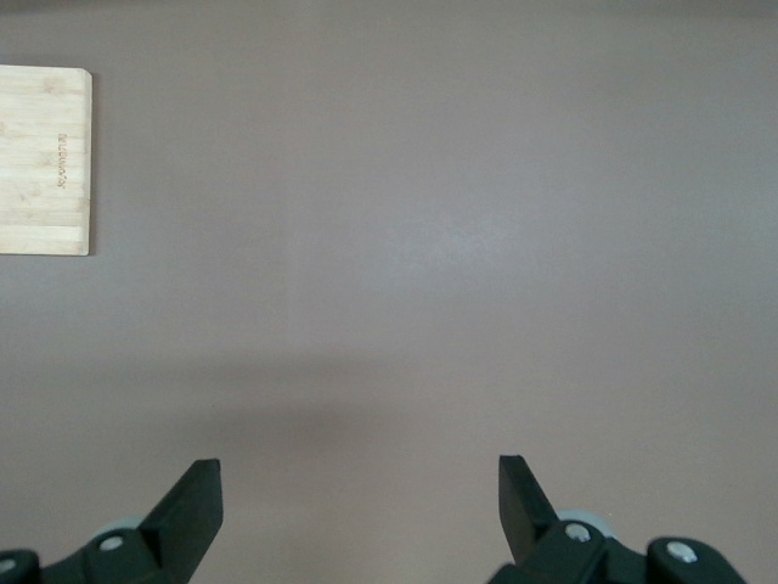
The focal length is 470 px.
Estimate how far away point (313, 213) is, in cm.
62.0
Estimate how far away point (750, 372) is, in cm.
63.5
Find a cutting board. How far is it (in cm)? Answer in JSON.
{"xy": [44, 100], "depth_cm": 59.4}
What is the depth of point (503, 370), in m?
0.630
